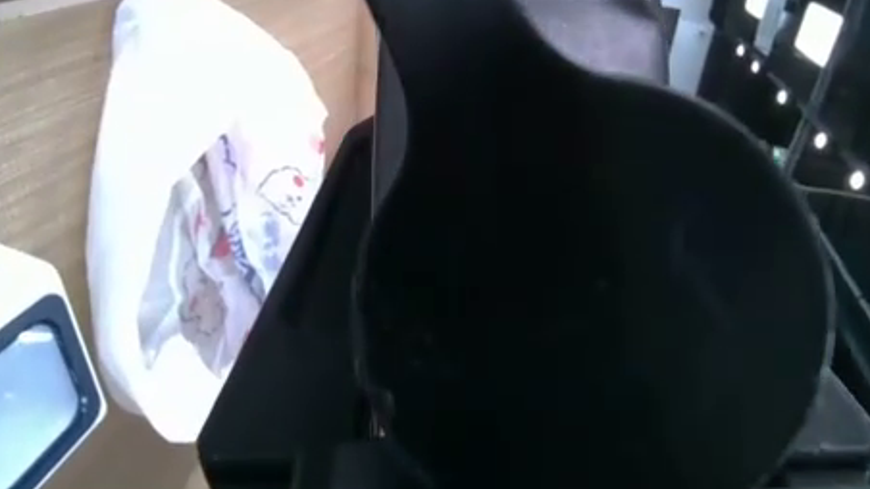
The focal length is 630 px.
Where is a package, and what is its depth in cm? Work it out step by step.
Pixel: (224, 74)
Edge pixels: (169, 439), (230, 8)
Size in the image = sqrt((230 - 169)**2 + (439 - 8)**2) = 435 px
Real size ~ 28.8 cm
Distance from the camera = focal length * real size / size in the image = 630 * 28.8 / 435 = 41.7 cm
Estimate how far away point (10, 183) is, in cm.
34.5
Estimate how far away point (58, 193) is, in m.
0.380
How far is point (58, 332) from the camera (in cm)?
31.9
